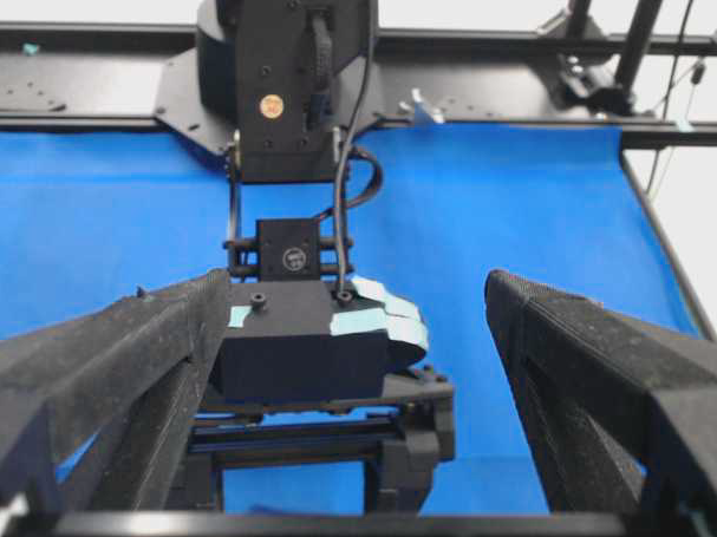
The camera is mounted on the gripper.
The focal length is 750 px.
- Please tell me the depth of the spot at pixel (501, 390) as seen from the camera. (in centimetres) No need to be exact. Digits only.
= 49
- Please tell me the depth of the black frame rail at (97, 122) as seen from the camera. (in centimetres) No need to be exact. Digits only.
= 64
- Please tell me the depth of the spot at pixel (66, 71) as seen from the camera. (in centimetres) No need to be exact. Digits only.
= 73
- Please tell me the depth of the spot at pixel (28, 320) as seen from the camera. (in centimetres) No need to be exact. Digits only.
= 50
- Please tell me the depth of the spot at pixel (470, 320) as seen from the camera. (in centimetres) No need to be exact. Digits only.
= 53
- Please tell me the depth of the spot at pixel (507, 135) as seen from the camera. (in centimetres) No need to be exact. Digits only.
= 66
